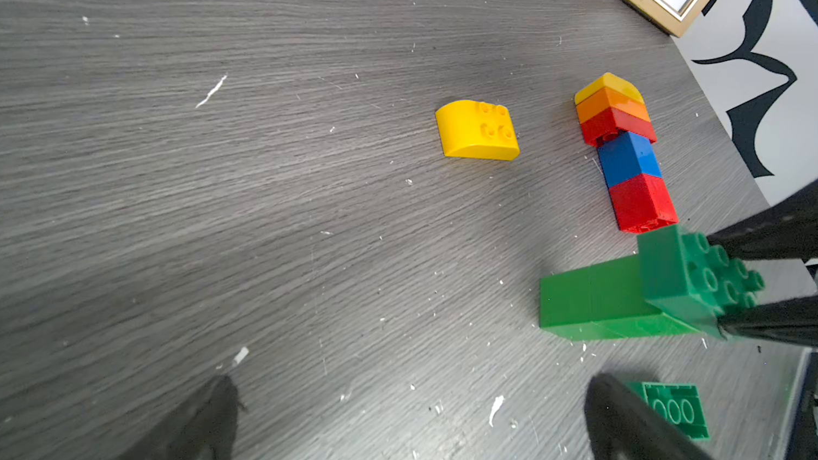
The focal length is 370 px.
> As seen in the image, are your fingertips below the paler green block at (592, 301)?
yes
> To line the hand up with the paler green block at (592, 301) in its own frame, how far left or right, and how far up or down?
right by 4.0 inches, then down by 2.1 inches
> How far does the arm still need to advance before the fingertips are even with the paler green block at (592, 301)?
3.6 inches
